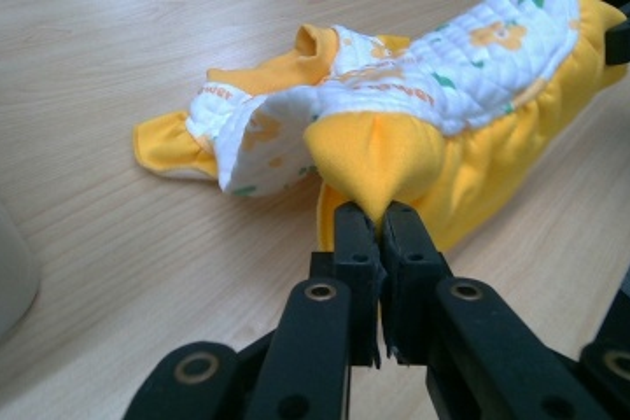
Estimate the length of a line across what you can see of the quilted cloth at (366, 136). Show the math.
Physical size: about 25.2 cm
Endpoints: (146, 167), (579, 108)
Apparent size = sqrt((579 - 146)^2 + (167 - 108)^2) = 437 px
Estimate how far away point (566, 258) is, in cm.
24.7
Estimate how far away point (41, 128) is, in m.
0.24
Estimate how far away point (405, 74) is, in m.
0.17
